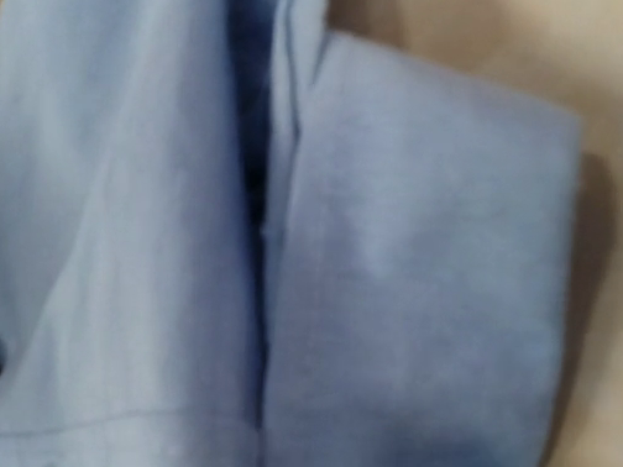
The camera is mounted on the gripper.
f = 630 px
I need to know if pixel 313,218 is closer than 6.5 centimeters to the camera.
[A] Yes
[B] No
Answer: B
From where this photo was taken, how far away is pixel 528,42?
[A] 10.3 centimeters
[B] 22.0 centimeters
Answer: A
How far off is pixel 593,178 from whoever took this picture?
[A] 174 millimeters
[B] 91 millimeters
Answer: B
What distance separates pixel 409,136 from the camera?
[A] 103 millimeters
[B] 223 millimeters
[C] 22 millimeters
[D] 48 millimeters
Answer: A
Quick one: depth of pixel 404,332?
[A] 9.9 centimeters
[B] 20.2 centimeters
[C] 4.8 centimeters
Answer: A
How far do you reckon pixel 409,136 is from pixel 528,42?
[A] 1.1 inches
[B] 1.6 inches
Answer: A
